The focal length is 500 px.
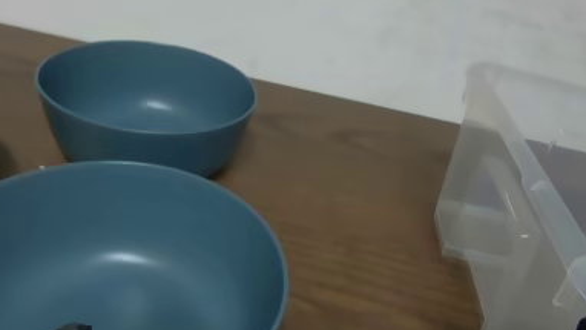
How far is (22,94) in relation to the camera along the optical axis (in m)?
0.477

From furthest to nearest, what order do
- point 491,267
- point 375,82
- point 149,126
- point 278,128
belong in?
point 375,82 > point 278,128 > point 149,126 > point 491,267

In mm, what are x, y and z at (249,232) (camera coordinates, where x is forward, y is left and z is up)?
(292, 25, -39)

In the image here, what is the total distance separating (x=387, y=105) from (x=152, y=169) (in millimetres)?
365

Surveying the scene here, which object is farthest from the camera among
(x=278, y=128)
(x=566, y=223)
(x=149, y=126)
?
(x=278, y=128)

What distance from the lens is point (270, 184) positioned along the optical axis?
1.393ft

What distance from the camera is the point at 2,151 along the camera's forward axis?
1.309ft

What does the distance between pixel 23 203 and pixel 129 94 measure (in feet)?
0.685

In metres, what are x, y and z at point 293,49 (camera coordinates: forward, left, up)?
(0.590, -0.002, 0.135)

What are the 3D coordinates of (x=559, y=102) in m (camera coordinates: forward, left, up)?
(0.375, -0.207, 0.049)

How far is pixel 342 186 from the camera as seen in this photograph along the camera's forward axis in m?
0.445

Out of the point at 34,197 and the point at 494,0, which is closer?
the point at 34,197

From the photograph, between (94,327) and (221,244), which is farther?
(221,244)

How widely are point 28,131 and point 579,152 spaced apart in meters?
0.458

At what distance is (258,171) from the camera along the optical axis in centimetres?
43.9

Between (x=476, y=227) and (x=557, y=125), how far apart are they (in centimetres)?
11.8

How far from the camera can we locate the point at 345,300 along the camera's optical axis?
0.328 metres

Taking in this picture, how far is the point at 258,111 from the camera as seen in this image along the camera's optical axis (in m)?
0.536

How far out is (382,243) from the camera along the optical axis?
1.270ft

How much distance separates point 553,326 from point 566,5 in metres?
0.441

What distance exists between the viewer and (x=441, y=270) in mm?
373

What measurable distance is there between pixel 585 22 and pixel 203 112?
1.401ft

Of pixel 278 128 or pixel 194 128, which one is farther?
pixel 278 128
